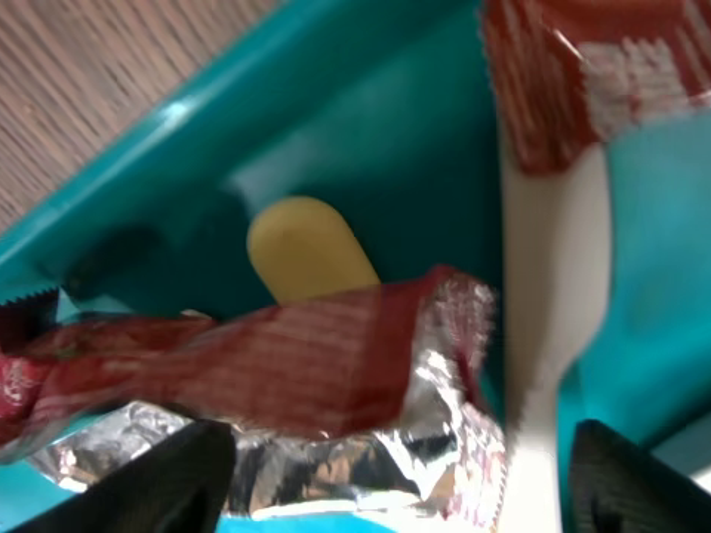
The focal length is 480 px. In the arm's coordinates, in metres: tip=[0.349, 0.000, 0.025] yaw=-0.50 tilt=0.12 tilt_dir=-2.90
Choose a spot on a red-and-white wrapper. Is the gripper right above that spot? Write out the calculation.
Red-and-white wrapper: pixel (261, 372)
Where the gripper would land: (398, 438)
Offset right in the picture ≈ -0.027 m
Offset up in the picture ≈ 0.012 m
Picture right, in the arm's axes = (cos(yaw), sin(yaw)) = (cos(-0.50), sin(-0.50)) = (0.878, -0.479)
Picture up, in the arm's axes = (-sin(yaw), cos(yaw)) = (0.479, 0.878)
Move = offset right × picture right + offset up × picture up = -0.027 × (0.878, -0.479) + 0.012 × (0.479, 0.878) = (-0.018, 0.023) m
Target = tip + move = (0.349, 0.000) + (-0.018, 0.023) = (0.331, 0.023) m
Distance to move = √((-0.018)² + 0.023²) = 0.029 m
Lined up (within 0.02 m)? 0.029 ≥ 0.02, so no
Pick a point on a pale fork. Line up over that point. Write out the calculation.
Pale fork: pixel (557, 267)
Where the gripper would land: (398, 438)
Offset right in the picture ≈ 0.030 m
Offset up in the picture ≈ 0.029 m
Picture right, in the arm's axes = (cos(yaw), sin(yaw)) = (cos(-0.50), sin(-0.50)) = (0.878, -0.479)
Picture up, in the arm's axes = (-sin(yaw), cos(yaw)) = (0.479, 0.878)
Move = offset right × picture right + offset up × picture up = 0.030 × (0.878, -0.479) + 0.029 × (0.479, 0.878) = (0.040, 0.011) m
Target = tip + move = (0.349, 0.000) + (0.040, 0.011) = (0.389, 0.011) m
Distance to move = √(0.040² + 0.011²) = 0.041 m
Already lined up (within 0.02 m)? 0.041 ≥ 0.02, so no
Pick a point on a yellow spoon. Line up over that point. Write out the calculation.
Yellow spoon: pixel (310, 252)
Where the gripper would land: (398, 438)
Offset right in the picture ≈ -0.021 m
Offset up in the picture ≈ 0.028 m
Picture right, in the arm's axes = (cos(yaw), sin(yaw)) = (cos(-0.50), sin(-0.50)) = (0.878, -0.479)
Picture up, in the arm's axes = (-sin(yaw), cos(yaw)) = (0.479, 0.878)
Move = offset right × picture right + offset up × picture up = -0.021 × (0.878, -0.479) + 0.028 × (0.479, 0.878) = (-0.005, 0.035) m
Target = tip + move = (0.349, 0.000) + (-0.005, 0.035) = (0.344, 0.035) m
Distance to move = √((-0.005)² + 0.035²) = 0.035 m
Already lined up (within 0.02 m)? 0.035 ≥ 0.02, so no
